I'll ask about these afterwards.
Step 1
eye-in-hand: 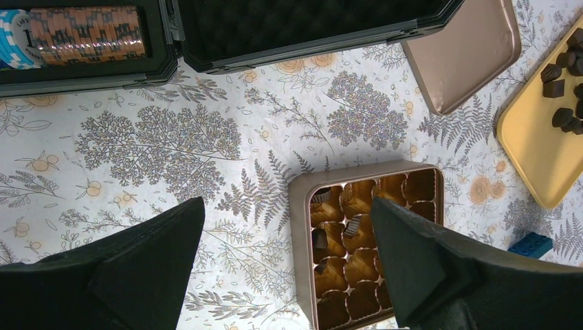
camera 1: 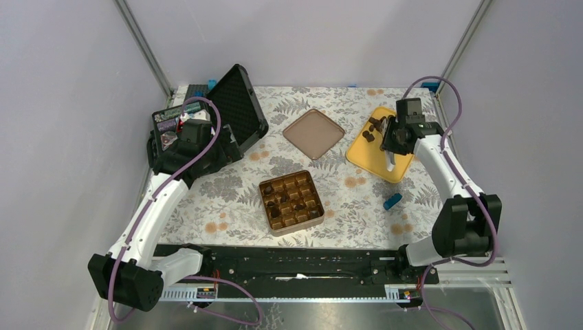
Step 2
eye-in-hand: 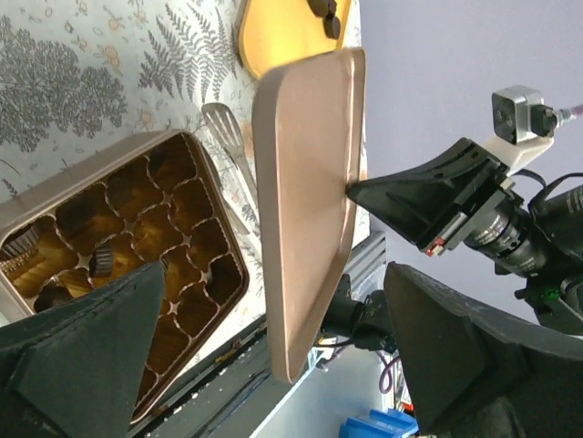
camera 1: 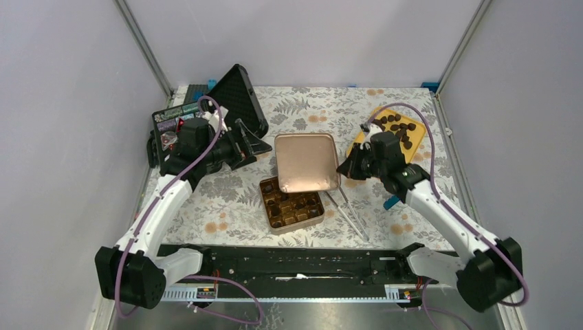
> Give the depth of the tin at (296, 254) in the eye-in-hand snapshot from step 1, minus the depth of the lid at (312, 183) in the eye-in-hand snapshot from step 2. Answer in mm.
112 millimeters
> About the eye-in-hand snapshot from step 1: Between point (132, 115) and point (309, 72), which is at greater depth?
point (309, 72)
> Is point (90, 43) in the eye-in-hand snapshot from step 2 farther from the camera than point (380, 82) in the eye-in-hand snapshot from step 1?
no
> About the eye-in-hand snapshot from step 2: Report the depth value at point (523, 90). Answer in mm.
337 millimeters
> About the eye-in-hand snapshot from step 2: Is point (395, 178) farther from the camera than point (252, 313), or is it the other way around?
point (252, 313)
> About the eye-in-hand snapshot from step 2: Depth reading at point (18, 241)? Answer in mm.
252 millimeters
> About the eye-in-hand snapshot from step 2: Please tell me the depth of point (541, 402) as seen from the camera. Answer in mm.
62 millimeters
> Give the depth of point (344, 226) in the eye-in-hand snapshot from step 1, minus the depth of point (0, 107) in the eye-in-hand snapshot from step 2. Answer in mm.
98 millimeters
